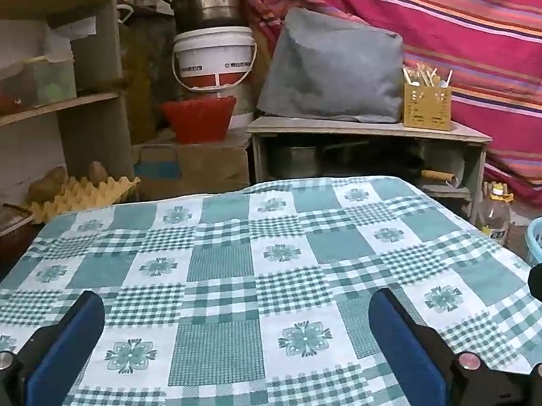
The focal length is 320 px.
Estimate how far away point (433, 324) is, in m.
0.251
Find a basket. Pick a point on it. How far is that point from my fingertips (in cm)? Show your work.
Where the fingertips would meet: at (234, 287), depth ≈ 13.1 cm
Basket: at (201, 119), depth ≈ 90.9 cm
Ahead = object depth - fingertip depth = 90.9 - 13.1 = 77.8 cm
Right of the fingertips ≈ -9.5 cm
Down from the fingertips ≈ -27.7 cm
Distance = √(ahead² + right² + down²) = √(77.8² + (-9.5)² + (-27.7)²) = 83.1 cm
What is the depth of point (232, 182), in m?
0.862
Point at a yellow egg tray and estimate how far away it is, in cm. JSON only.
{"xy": [78, 194], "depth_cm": 81.8}
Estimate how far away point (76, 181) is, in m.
0.931
